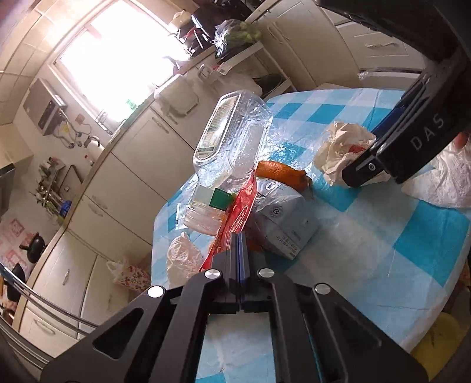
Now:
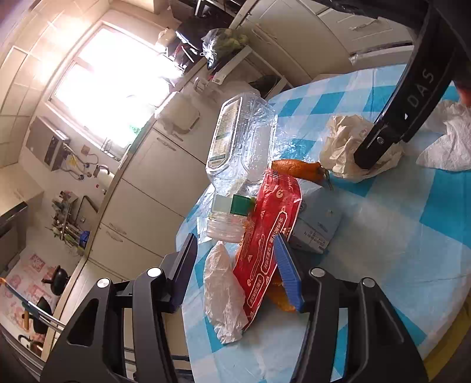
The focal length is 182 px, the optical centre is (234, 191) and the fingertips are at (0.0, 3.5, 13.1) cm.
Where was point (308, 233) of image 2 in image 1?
[280, 238]
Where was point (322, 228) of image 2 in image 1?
[296, 236]
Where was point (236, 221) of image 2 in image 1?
[214, 214]
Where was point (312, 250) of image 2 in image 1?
[283, 255]
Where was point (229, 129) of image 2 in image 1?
[222, 123]
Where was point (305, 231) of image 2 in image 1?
[278, 236]
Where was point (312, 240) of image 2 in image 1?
[284, 246]
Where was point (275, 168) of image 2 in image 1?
[260, 169]
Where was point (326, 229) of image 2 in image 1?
[299, 237]
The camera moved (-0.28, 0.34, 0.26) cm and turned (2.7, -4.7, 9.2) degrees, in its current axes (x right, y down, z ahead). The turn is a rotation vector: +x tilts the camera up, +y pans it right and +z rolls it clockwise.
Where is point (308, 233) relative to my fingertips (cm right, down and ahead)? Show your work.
Match in image 1: (280, 238)
Lens distortion: small
With the camera's turn undone = (280, 238) rotated by (-2.7, 4.7, -9.2) degrees = (305, 239)
Parallax in y = 239 - 233 = 6 px, too small to triangulate
Depth ~ 11.7 cm
Right of the camera ~ 5.2 cm
Down from the camera ~ 2.9 cm
Offset = (right, down, depth) - fingertips = (5.2, 2.9, 11.7) - (0.0, 3.5, 13.1) = (5.2, -0.6, -1.4) cm
Between the fingers? no
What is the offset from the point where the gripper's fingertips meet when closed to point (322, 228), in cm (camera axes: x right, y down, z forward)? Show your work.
Match in image 1: (296, 236)
Lens distortion: too large to triangulate
Depth ~ 12.1 cm
Right of the camera ~ 6.6 cm
Down from the camera ~ 2.8 cm
Offset = (right, down, depth) - fingertips = (6.6, 2.8, 12.1) - (0.0, 3.5, 13.1) = (6.6, -0.7, -1.0) cm
Between the fingers? no
